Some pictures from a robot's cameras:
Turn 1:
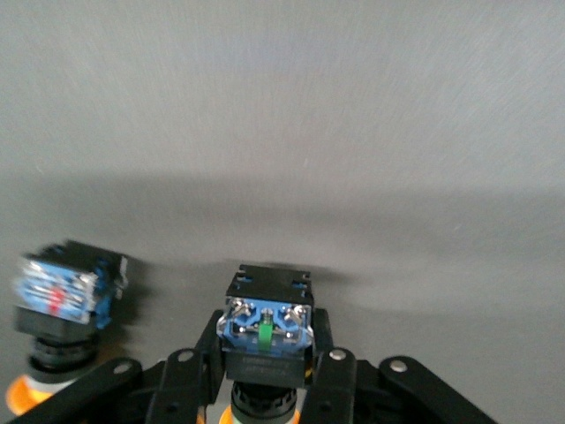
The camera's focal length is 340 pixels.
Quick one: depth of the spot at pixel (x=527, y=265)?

163 mm.

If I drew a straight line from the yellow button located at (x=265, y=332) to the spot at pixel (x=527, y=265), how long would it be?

131 mm.

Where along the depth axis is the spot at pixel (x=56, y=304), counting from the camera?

154 mm.

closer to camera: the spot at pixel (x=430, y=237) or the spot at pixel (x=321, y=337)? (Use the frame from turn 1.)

The spot at pixel (x=321, y=337).

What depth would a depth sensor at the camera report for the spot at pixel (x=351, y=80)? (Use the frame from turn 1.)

150 mm.

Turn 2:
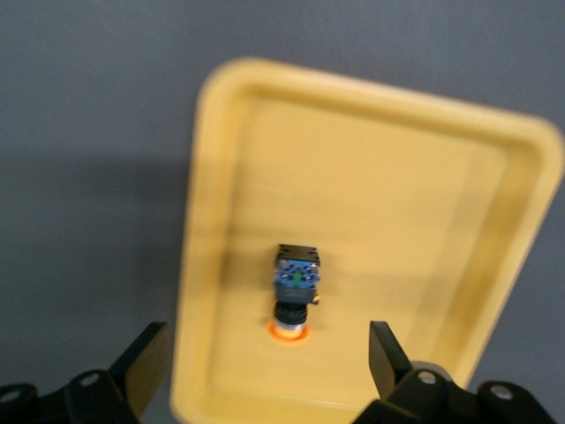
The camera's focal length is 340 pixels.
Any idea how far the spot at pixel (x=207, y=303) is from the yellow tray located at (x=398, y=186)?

186 mm.

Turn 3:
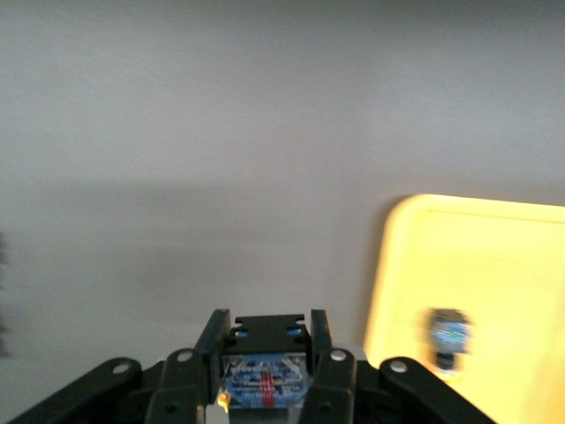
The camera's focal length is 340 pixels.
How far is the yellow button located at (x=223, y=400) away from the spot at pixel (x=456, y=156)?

319 mm.

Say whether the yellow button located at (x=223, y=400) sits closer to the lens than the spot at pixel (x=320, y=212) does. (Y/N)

Y.

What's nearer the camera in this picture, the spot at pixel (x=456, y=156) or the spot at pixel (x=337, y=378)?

The spot at pixel (x=337, y=378).

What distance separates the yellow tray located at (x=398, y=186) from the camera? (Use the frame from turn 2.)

273 mm.

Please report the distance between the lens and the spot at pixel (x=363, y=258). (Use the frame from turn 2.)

293 mm.

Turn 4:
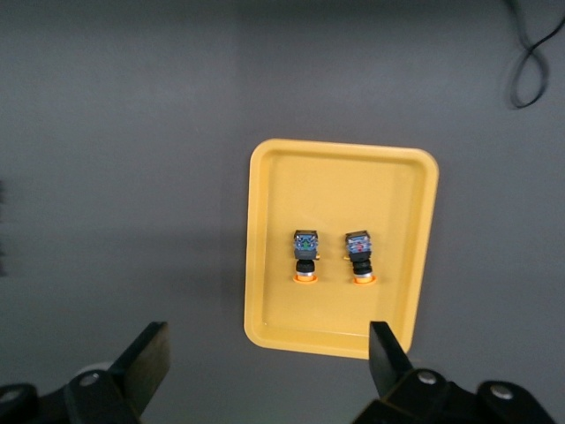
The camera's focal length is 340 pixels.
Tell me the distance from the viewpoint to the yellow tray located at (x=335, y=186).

517 mm.

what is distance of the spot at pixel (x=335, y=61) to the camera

482 mm.

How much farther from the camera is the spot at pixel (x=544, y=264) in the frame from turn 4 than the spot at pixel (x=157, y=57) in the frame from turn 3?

177 mm.

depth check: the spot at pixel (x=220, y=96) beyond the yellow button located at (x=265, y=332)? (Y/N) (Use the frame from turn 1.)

Y.

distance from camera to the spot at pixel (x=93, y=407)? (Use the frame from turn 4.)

89 mm.

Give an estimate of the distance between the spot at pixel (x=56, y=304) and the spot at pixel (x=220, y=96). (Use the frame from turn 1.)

120 mm.

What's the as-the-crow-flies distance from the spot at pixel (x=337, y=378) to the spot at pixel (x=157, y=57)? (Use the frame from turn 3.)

339 mm.

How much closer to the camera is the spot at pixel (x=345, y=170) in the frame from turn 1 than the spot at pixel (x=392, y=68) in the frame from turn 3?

167 mm.

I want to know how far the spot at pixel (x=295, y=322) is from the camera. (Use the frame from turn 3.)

155 mm.

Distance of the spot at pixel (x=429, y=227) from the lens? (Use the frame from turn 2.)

285 mm.

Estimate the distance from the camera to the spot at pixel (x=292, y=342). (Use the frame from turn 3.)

138 mm.

